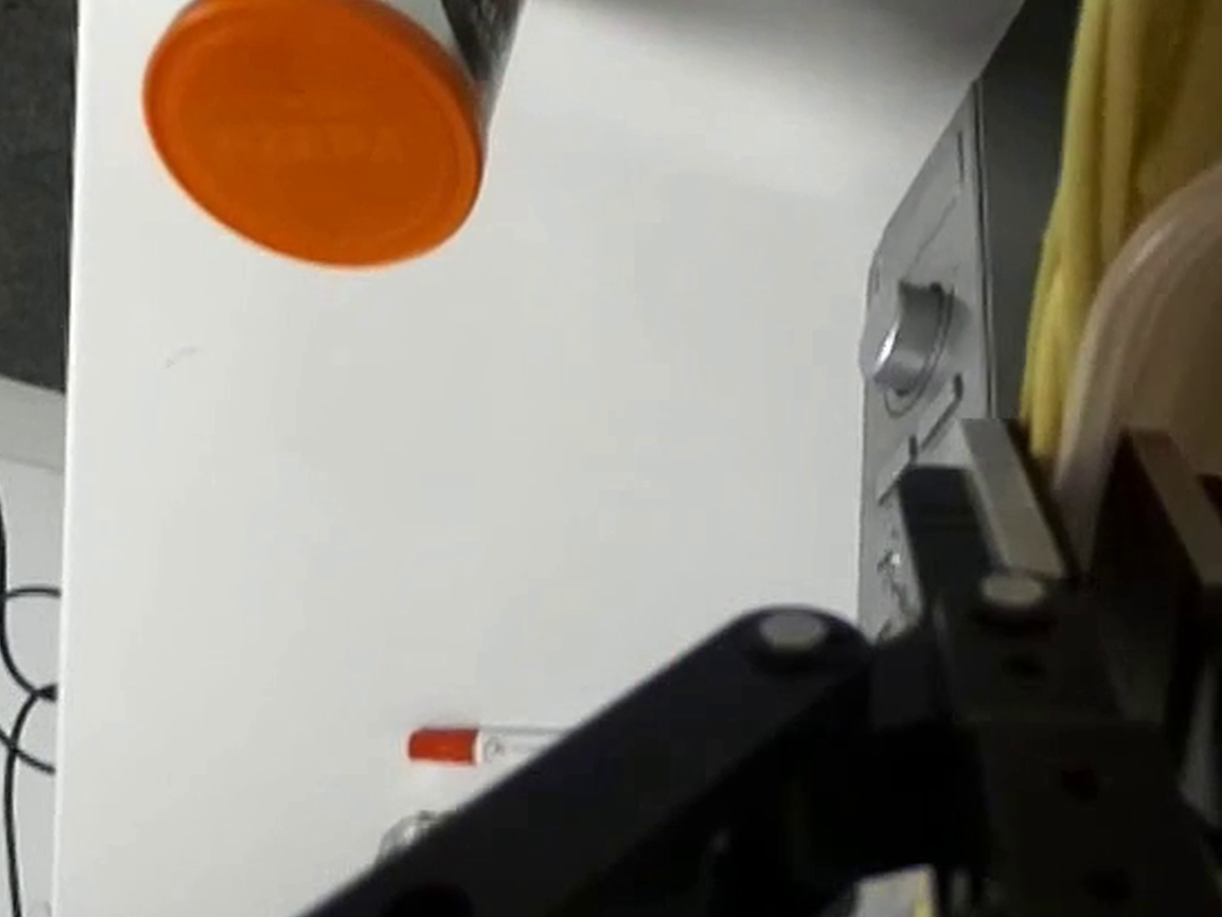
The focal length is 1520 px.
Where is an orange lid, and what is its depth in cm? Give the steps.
Pixel: (310, 101)
Edges: (158, 42), (473, 199)
Size in the image = √((473 − 158)² + (199 − 42)²) = 352 px
Real size ≈ 7.5 cm
Depth = focal length × real size ÷ size in the image = 1520 × 7.5 ÷ 352 = 32.4 cm
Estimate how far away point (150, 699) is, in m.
0.806
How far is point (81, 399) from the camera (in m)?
0.630
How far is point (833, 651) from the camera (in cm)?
12.2
